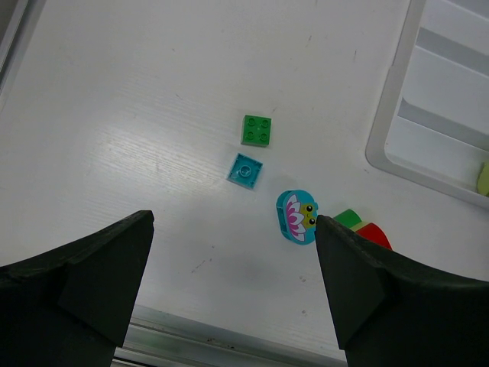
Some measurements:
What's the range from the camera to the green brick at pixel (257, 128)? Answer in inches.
13.7 in

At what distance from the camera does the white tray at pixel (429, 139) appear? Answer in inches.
15.7 in

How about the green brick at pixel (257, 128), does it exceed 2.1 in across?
no

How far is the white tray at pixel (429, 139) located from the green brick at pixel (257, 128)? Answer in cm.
23.8 cm

